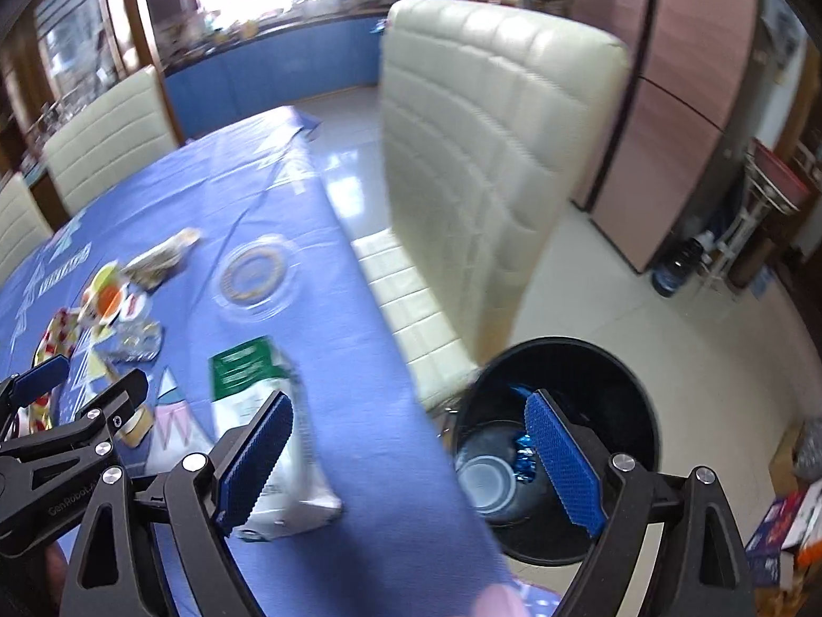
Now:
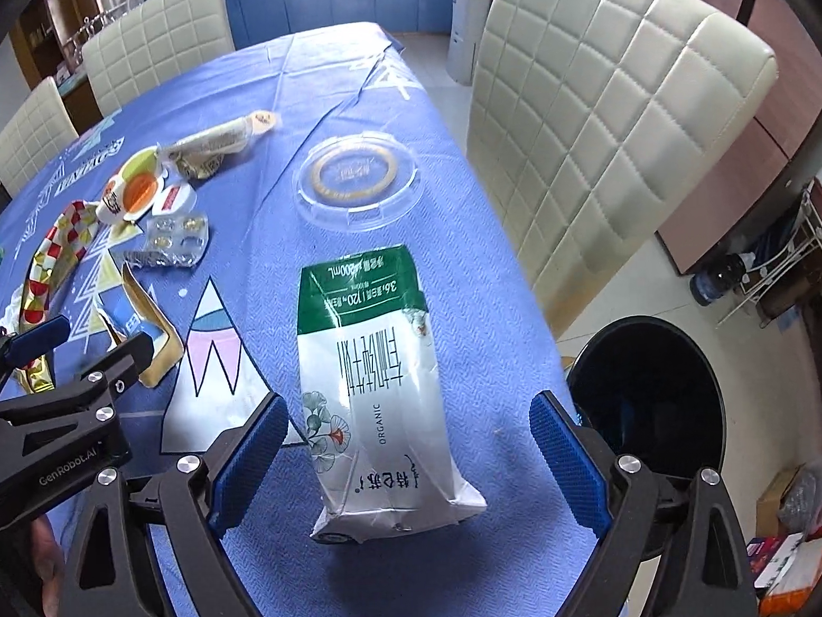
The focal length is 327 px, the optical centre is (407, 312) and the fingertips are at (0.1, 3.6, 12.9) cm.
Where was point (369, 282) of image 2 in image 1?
[246, 363]
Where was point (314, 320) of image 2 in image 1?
[221, 391]
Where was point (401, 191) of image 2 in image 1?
[286, 285]
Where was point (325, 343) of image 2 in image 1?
[227, 405]
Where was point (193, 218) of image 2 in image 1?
[148, 323]
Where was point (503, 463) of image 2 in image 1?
[366, 481]
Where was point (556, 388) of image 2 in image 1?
[408, 420]
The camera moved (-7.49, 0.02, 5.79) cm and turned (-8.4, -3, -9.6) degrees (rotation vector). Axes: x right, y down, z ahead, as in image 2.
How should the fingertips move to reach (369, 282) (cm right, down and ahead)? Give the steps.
Same point in image 1: (246, 363)
Lens distortion: too large to triangulate
Depth ≈ 12.8 cm
Right of the camera = (x - centre x) · depth / focal length = (369 - 407) · 12.8 / 327 = -1.5 cm
Down from the camera = (y - centre y) · depth / focal length = (282 - 312) · 12.8 / 327 = -1.2 cm
From the fingertips = (right, down, depth) - fingertips = (-1.5, -1.2, 12.8) - (0.1, 3.6, 12.9) = (-1.6, -4.8, -0.1) cm
Would the fingertips close on that exact spot? no
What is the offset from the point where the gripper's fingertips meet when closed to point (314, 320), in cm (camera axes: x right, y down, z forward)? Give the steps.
Same point in image 1: (221, 391)
Lens distortion: too large to triangulate
Depth ≈ 13.0 cm
Right of the camera = (x - centre x) · depth / focal length = (314 - 407) · 13.0 / 327 = -3.7 cm
Down from the camera = (y - centre y) · depth / focal length = (320 - 312) · 13.0 / 327 = 0.3 cm
From the fingertips = (right, down, depth) - fingertips = (-3.7, 0.3, 13.0) - (0.1, 3.6, 12.9) = (-3.8, -3.3, 0.1) cm
Would the fingertips close on that exact spot? no
